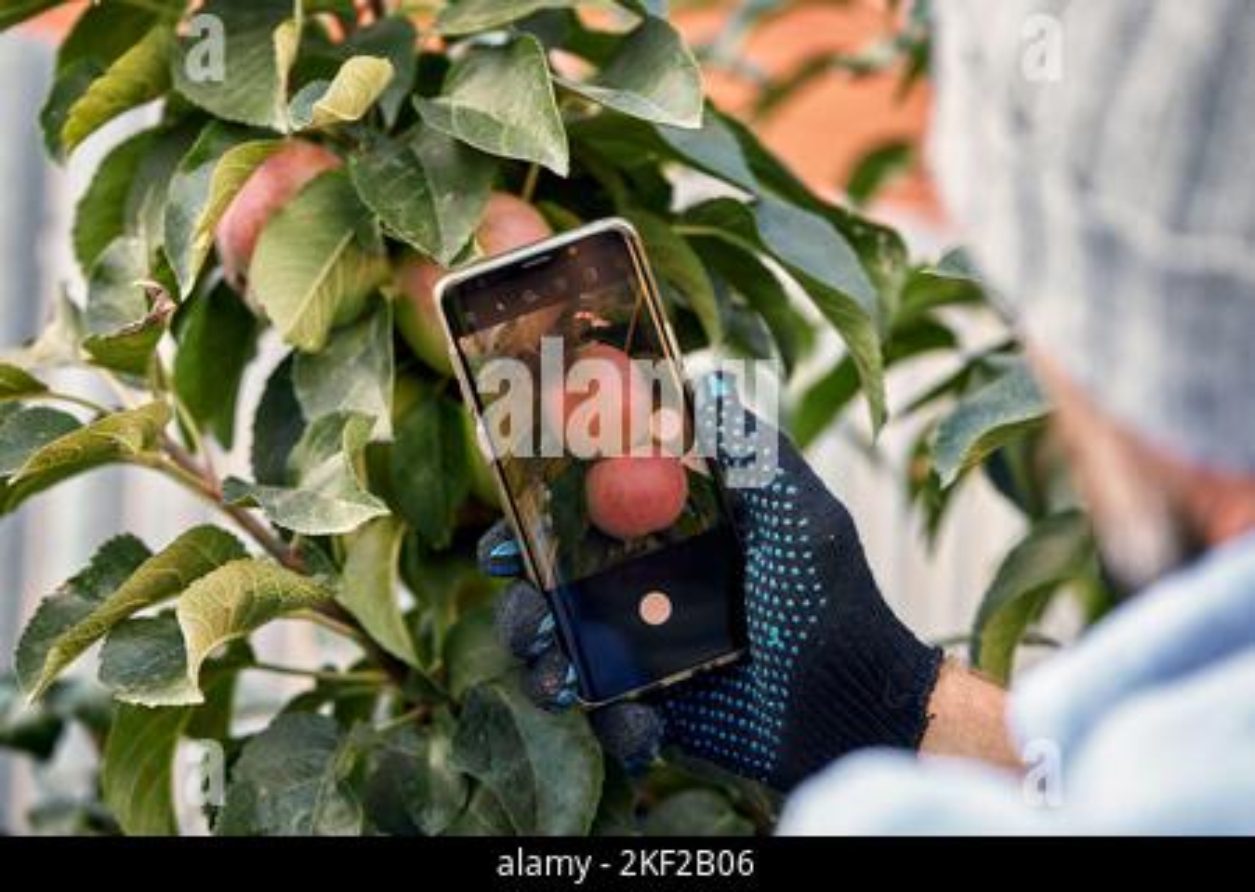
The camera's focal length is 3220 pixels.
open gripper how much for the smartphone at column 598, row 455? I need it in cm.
It's about 6.6 cm across.
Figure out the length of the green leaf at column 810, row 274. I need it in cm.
9.6 cm.
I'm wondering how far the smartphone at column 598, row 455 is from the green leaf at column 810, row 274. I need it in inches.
The distance is about 5.4 in.
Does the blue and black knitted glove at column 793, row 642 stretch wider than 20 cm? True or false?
False
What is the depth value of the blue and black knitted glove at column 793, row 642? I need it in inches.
Roughly 42.4 in from the viewpoint.
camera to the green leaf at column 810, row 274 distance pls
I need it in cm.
It's 115.7 cm away.
